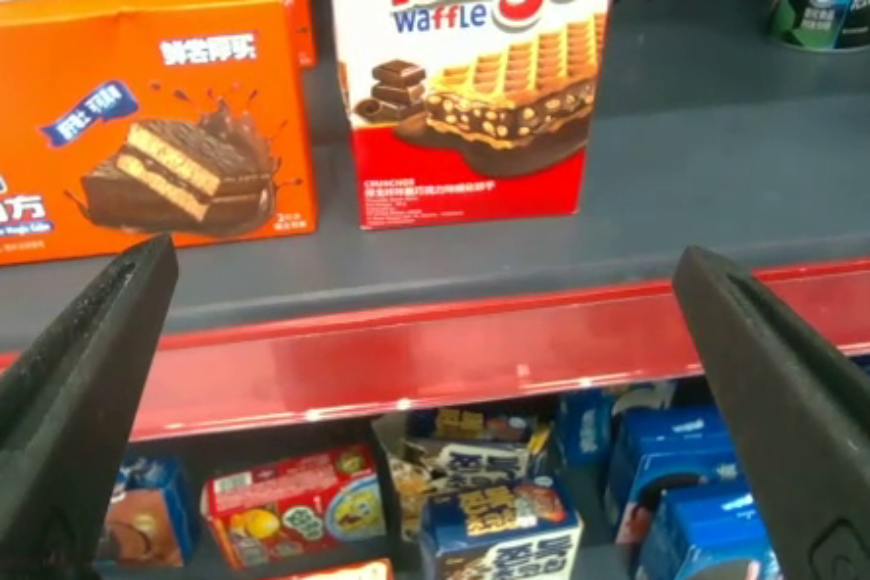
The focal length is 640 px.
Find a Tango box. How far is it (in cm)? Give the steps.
Position in the image: (473, 77)
Edge pixels: (339, 84), (598, 84)
Span in pixels = 598 - 339 = 259 px
Physical span: about 10.1 cm
Depth = focal length * physical span / span in pixels = 640 * 10.1 / 259 = 25.0 cm
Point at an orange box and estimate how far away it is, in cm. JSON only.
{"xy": [61, 126], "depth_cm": 24.8}
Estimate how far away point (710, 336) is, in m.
0.114
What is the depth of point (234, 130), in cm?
25.3
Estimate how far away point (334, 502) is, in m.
0.578
